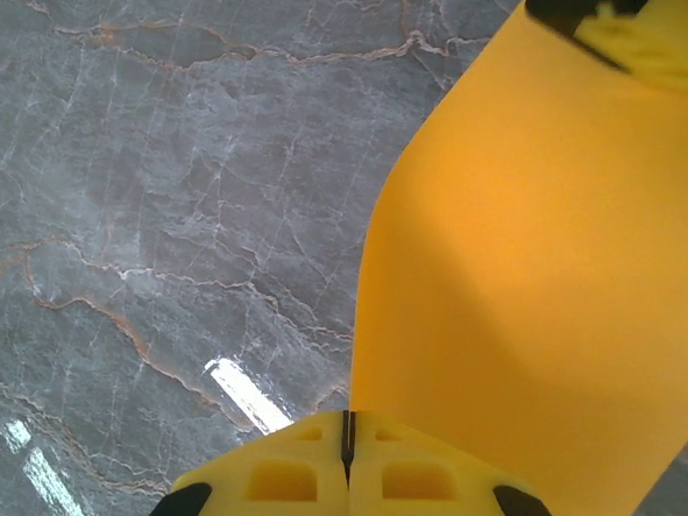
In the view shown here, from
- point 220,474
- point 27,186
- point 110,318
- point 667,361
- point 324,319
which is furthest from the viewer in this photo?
point 27,186

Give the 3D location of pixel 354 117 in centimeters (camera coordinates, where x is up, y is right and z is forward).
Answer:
(4.3, 0.3, 14.0)

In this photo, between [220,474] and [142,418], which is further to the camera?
[142,418]

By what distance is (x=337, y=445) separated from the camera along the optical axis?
74 millimetres

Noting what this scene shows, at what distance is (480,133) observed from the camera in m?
0.123

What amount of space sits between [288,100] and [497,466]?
123 millimetres

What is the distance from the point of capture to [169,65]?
167 mm

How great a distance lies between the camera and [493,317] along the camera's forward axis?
4.56 inches

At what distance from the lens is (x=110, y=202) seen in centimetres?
16.5

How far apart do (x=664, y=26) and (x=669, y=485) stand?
0.097 meters

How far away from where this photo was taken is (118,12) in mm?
179

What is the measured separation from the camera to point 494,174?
120 millimetres

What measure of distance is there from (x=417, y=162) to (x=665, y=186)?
61mm

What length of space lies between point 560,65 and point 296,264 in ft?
0.297

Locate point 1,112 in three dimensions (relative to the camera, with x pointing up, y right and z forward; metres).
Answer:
(0.060, -0.142, 0.191)

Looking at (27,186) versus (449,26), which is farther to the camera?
(27,186)

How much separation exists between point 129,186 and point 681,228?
0.548ft

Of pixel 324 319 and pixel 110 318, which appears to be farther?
pixel 110 318

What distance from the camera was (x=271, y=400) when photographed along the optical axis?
5.26 inches

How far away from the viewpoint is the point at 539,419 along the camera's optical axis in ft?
0.357

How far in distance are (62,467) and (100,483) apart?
0.017 metres

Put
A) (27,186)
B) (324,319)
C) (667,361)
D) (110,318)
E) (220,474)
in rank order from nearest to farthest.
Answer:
(220,474), (667,361), (324,319), (110,318), (27,186)

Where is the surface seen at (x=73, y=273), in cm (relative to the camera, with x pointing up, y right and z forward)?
(-0.5, -9.7, 16.5)
